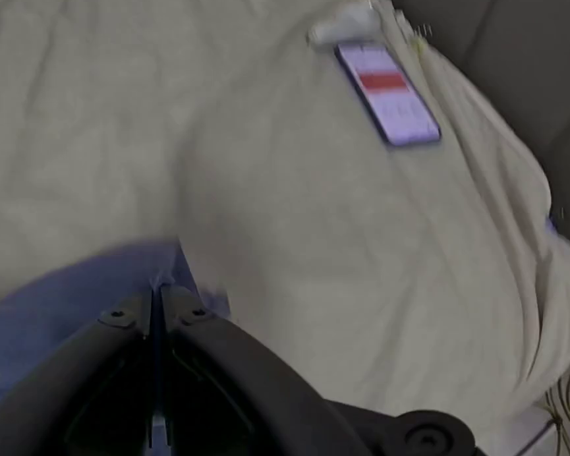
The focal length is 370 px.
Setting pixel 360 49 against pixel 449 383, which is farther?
pixel 360 49

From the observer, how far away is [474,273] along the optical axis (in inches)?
13.18

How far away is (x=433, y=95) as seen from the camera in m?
0.436

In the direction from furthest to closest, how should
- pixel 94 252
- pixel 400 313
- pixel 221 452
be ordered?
1. pixel 400 313
2. pixel 94 252
3. pixel 221 452

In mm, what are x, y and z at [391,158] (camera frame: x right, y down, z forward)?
(112, -65, 381)

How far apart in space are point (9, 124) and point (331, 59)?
38.6cm

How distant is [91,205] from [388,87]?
356 mm

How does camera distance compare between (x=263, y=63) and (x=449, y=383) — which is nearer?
(x=449, y=383)

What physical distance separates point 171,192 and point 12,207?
0.460 feet

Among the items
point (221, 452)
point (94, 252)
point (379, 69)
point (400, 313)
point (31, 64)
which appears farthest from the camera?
point (379, 69)

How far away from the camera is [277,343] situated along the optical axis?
0.272m

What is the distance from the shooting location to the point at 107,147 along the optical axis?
30.8cm

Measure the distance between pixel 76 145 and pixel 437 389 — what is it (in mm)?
377

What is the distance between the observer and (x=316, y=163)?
0.356 m

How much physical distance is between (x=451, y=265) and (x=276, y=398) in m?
0.307

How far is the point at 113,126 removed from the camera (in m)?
0.320

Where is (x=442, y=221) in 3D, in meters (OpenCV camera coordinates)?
(0.154, 0.001, 0.356)

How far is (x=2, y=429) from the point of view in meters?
0.046

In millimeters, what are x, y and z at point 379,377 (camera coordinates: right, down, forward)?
(76, 113, 276)

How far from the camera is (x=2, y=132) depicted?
28.5cm

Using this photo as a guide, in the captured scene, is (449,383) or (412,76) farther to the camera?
(412,76)

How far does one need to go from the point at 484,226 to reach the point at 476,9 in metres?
0.261

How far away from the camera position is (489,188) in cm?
37.2
